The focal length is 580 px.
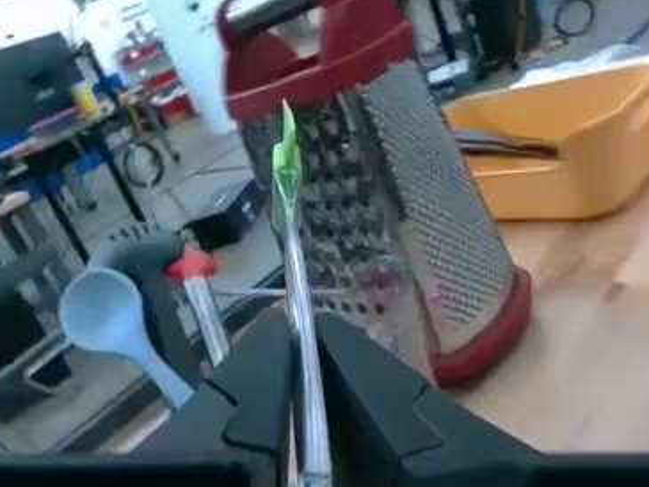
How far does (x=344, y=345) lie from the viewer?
3.55 inches

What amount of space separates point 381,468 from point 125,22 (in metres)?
4.444

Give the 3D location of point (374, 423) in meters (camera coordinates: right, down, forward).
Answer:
(0.005, 0.021, 0.068)

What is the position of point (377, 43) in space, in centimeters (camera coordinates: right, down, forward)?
(2.7, -10.4, 30.4)

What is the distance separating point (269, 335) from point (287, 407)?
0.073ft

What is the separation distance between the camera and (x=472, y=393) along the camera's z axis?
1.140 ft

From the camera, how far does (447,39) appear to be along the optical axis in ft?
14.033

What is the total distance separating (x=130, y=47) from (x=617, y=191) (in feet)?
13.496

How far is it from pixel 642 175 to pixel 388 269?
0.261 meters

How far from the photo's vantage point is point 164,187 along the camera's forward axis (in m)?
3.678

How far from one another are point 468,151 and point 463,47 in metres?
4.024

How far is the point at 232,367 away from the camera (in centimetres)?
8.0

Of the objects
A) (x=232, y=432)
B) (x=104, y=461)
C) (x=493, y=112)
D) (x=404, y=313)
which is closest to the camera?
(x=104, y=461)

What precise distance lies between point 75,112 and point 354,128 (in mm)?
2618

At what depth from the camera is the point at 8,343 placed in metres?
2.343

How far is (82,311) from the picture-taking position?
1.254ft

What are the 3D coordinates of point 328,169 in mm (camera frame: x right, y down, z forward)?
(1, -41, 327)

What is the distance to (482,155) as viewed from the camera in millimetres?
555

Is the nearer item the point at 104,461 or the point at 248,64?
the point at 104,461

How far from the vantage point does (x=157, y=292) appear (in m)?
0.397

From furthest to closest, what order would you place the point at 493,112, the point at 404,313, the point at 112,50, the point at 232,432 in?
the point at 112,50 → the point at 493,112 → the point at 404,313 → the point at 232,432

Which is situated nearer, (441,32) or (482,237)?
(482,237)

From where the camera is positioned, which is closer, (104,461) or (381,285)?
(104,461)
